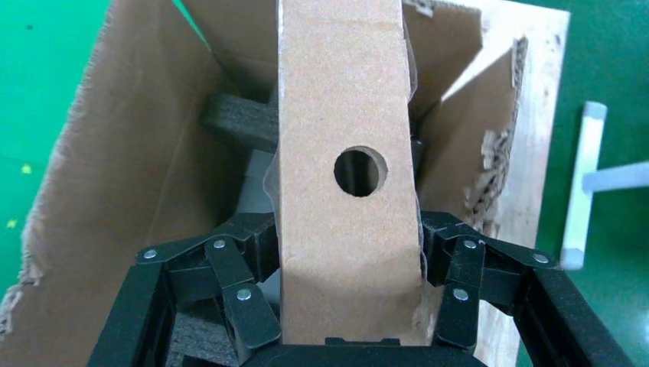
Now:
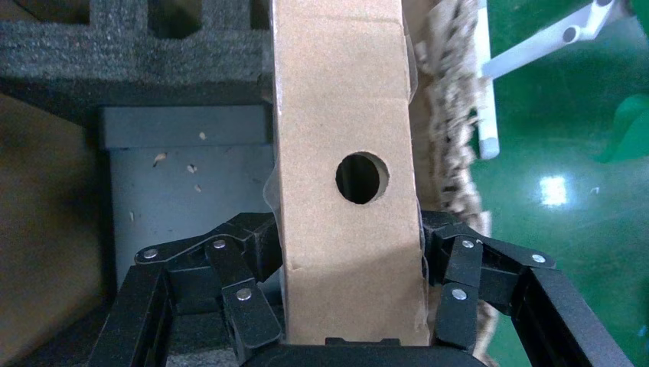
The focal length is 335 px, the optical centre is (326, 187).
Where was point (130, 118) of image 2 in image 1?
[264, 153]
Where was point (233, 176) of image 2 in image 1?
hidden
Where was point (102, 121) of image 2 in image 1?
[245, 149]
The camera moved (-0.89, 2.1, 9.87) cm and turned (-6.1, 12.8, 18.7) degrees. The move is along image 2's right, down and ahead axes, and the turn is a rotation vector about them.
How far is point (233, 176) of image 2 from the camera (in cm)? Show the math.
Match in image 1: hidden, so can't triangulate
Depth ≈ 38.7 cm
